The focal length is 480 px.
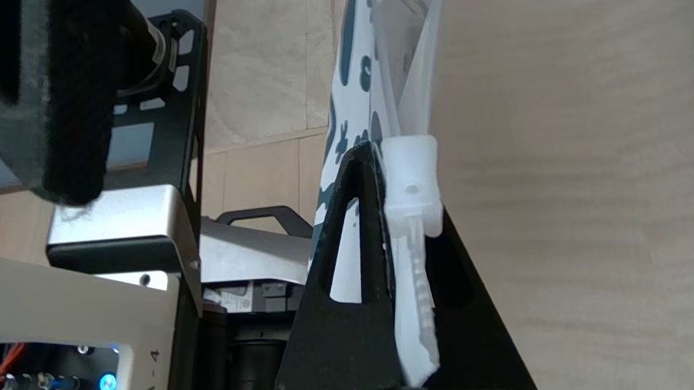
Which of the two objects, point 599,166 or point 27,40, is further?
point 599,166

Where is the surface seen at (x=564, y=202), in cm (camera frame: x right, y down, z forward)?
(9.2, 0.3, 20.4)

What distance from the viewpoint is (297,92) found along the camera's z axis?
4.354ft

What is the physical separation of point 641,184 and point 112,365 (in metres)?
0.45

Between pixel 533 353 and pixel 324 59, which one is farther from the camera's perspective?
pixel 324 59

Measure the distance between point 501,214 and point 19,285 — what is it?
0.918 ft

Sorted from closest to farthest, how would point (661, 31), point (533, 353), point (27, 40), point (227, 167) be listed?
1. point (27, 40)
2. point (533, 353)
3. point (661, 31)
4. point (227, 167)

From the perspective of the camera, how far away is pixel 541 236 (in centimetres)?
20.2

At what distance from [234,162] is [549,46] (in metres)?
1.13

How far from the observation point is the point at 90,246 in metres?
0.47

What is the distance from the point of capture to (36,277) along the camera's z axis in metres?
0.30

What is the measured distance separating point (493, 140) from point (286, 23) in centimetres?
137.1

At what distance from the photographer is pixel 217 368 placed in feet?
1.75

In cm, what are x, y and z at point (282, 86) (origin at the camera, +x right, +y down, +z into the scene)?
(-18.6, -31.0, 135.5)

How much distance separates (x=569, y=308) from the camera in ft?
0.62

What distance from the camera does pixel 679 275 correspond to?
0.600ft

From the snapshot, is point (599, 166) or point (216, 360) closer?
point (599, 166)

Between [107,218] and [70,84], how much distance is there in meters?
0.43

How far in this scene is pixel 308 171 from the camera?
1.20 m

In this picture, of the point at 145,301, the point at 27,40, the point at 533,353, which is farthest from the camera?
the point at 145,301

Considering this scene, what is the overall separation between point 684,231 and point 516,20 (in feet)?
0.41

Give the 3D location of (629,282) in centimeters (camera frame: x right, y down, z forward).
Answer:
(10.9, 3.4, 18.6)

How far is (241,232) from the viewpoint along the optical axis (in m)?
0.87
